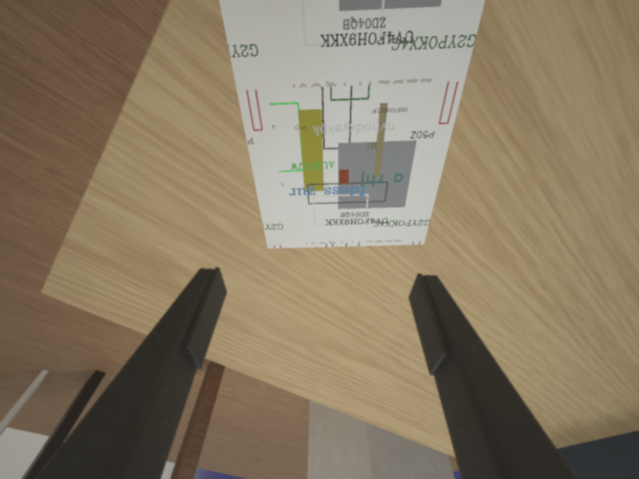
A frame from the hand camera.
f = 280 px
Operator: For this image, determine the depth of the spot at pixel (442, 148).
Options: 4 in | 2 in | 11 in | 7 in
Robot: 11 in
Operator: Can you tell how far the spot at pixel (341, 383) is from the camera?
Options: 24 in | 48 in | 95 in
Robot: 24 in
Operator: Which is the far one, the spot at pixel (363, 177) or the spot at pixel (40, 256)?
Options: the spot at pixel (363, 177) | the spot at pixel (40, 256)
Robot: the spot at pixel (40, 256)
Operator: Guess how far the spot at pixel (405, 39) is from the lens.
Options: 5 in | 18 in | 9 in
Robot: 9 in
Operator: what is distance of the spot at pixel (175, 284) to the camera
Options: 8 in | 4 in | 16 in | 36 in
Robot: 16 in
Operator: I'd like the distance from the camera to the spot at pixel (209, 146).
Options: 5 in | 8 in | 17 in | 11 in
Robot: 11 in
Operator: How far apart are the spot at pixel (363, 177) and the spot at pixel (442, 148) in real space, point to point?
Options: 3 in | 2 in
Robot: 3 in
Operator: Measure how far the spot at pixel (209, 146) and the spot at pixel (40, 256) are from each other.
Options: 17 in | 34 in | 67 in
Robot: 67 in
